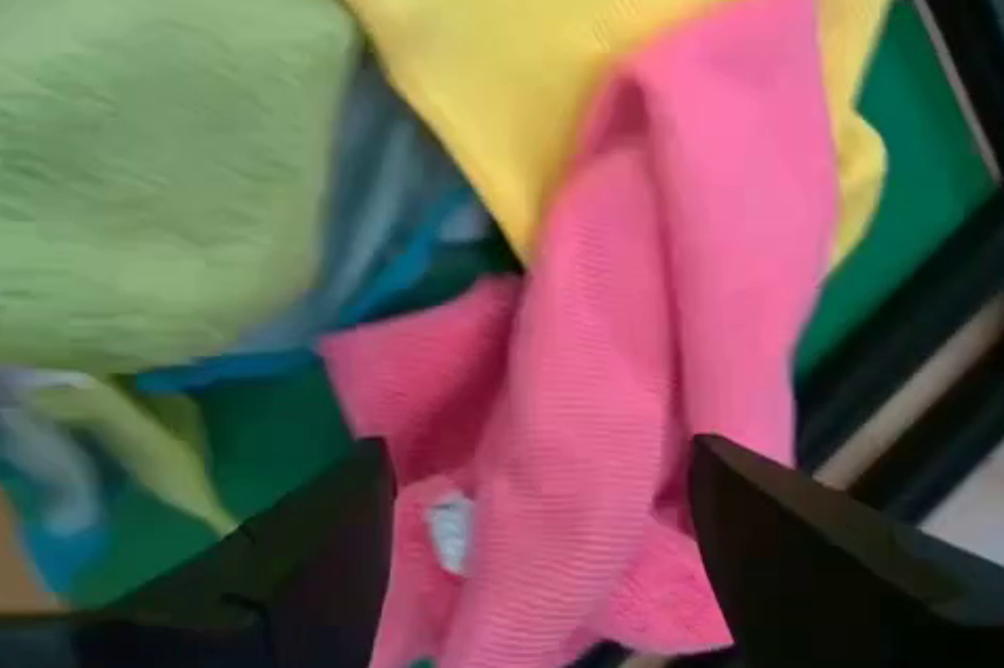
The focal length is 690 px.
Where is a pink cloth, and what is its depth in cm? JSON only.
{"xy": [538, 388], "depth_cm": 17.0}
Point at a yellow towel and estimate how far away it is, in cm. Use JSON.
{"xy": [500, 51], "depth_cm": 17.3}
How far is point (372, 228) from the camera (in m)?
0.173
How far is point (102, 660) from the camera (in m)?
0.038
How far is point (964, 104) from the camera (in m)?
0.245
